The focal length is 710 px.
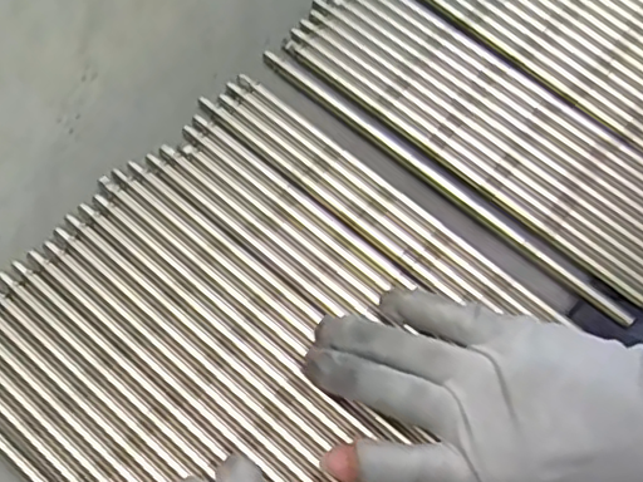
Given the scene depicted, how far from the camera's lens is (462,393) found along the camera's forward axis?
0.290 m

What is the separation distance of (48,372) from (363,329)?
140 millimetres

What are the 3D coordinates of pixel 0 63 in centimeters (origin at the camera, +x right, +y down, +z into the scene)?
(-16.9, -9.4, 37.3)

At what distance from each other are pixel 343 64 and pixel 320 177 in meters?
0.069

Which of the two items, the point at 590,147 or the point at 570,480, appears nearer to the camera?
the point at 570,480

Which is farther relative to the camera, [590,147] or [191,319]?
[590,147]

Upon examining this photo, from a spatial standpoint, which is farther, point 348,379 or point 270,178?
point 270,178

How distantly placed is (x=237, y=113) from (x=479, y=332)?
0.535 ft

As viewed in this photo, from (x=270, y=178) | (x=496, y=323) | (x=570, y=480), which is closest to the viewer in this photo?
(x=570, y=480)

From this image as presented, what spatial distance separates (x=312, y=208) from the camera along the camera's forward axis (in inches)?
13.53

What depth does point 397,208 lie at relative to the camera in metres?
0.343

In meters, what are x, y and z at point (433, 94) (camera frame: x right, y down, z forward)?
(0.058, -0.076, 0.368)

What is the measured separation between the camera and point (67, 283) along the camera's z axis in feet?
1.076

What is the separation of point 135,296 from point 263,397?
75 mm

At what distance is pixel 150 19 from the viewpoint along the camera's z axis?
0.391m

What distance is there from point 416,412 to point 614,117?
0.190 m

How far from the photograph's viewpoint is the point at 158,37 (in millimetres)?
387

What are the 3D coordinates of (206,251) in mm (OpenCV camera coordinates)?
(-54, 5, 334)

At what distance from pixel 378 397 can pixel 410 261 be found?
70mm

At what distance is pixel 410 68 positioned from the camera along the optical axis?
37.6cm

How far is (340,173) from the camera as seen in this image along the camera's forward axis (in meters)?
0.351

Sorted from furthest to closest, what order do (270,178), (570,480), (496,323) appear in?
(270,178) → (496,323) → (570,480)

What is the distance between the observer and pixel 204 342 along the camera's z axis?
0.319 metres
